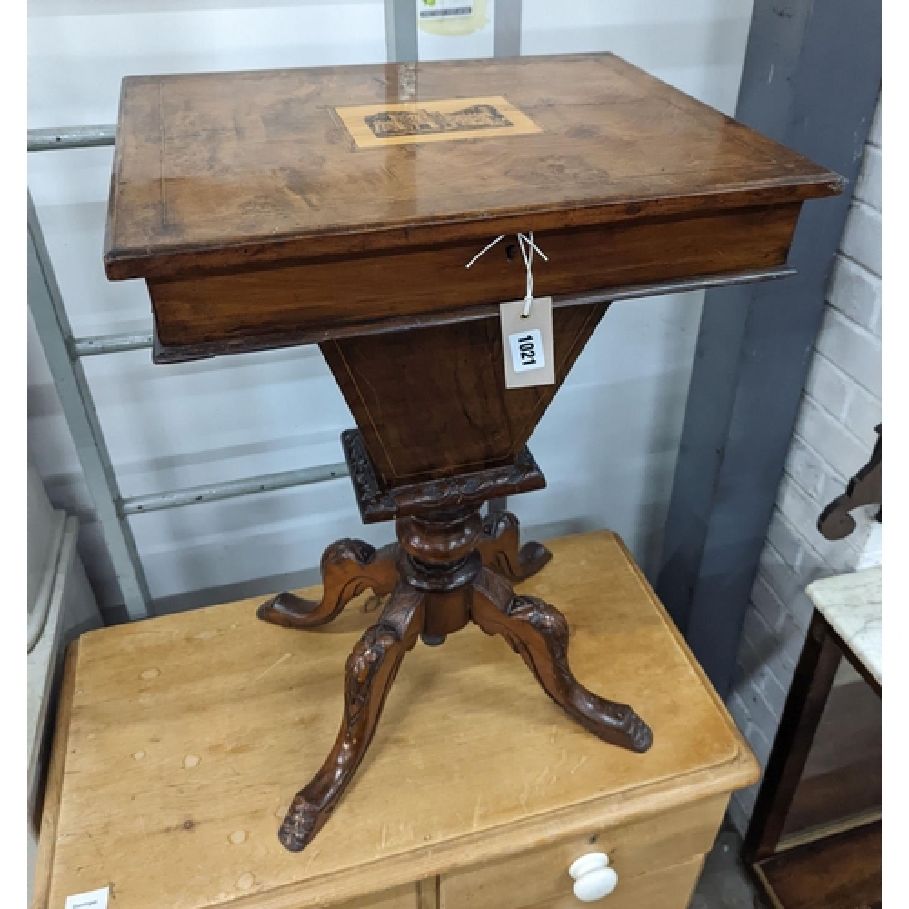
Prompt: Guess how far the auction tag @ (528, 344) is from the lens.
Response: 108.5 centimetres

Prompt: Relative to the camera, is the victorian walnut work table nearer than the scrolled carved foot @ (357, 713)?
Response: yes

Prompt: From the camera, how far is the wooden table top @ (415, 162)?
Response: 106.9 centimetres

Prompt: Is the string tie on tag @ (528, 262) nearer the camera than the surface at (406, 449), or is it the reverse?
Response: the string tie on tag @ (528, 262)

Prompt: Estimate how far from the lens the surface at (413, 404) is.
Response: 116.4 centimetres

